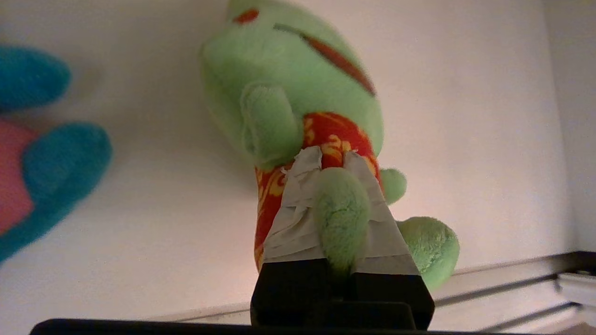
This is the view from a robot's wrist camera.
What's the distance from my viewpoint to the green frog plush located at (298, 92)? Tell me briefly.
The green frog plush located at (298, 92) sits about 0.147 m away.
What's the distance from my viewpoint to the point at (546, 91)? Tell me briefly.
The point at (546, 91) sits about 0.437 m away.
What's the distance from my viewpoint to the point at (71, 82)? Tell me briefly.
The point at (71, 82) sits about 0.167 m away.
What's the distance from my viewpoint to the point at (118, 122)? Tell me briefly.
The point at (118, 122) sits about 0.176 m away.
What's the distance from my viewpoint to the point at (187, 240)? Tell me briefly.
The point at (187, 240) sits about 0.187 m away.
